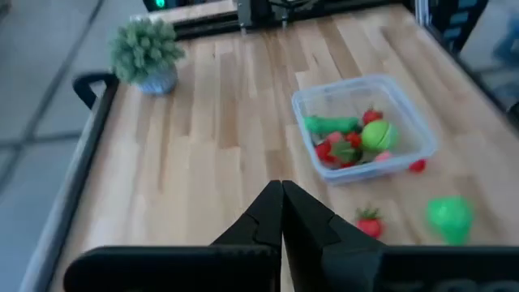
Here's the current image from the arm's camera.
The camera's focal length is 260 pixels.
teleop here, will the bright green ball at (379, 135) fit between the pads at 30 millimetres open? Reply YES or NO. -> NO.
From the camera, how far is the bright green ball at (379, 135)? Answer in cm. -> 39.8 centimetres.
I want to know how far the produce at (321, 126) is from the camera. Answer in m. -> 0.434 metres.
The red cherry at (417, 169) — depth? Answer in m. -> 0.391 metres.
